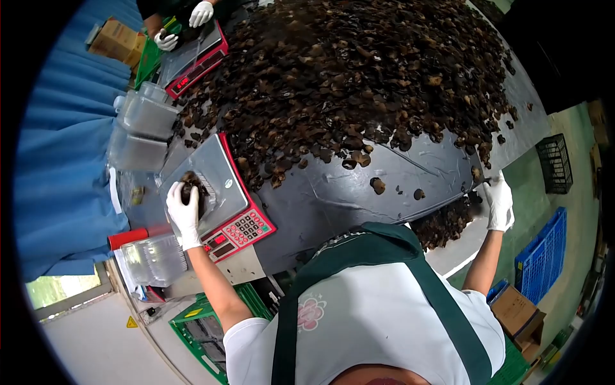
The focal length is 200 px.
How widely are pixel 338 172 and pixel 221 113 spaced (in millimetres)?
424

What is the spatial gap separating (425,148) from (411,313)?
43.5cm

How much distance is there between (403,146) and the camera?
0.469 metres

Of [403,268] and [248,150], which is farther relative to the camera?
[248,150]

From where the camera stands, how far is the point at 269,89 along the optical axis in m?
0.503

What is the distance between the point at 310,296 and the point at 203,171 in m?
0.410

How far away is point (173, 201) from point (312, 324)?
1.318ft

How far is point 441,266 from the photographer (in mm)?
695

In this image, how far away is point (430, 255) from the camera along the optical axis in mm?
830

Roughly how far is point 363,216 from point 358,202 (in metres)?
0.039

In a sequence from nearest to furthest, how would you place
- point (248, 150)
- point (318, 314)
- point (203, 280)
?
point (318, 314) < point (203, 280) < point (248, 150)

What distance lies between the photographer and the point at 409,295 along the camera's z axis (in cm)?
20.5

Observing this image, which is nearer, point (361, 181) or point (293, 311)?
point (293, 311)

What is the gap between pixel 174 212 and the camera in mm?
384

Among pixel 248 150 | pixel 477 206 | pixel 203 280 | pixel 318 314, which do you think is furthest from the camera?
pixel 477 206

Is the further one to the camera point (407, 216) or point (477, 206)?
point (477, 206)

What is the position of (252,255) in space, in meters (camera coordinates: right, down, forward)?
(-0.186, 0.173, 0.552)

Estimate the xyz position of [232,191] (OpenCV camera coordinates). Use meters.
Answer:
(-0.198, -0.014, 0.446)

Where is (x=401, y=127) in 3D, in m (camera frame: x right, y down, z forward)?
(0.230, -0.184, 0.462)

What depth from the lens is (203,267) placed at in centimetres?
37.5

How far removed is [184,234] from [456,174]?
727 mm

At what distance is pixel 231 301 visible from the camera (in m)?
0.368

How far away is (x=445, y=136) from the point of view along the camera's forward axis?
447 mm
